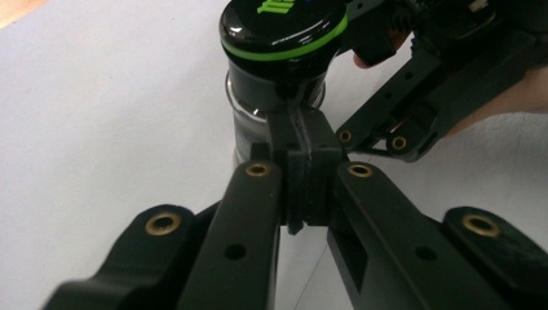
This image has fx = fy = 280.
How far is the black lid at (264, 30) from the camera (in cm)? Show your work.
Physical size ~ 3.8 cm
Endpoints: (220, 30), (343, 30)
Size in pixels = 343 - 220 = 123 px
Distance from the camera = focal length * physical size / size in pixels = 280 * 3.8 / 123 = 8.7 cm
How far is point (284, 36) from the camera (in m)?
0.082
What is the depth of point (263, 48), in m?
0.082
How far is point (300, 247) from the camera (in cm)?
16.5
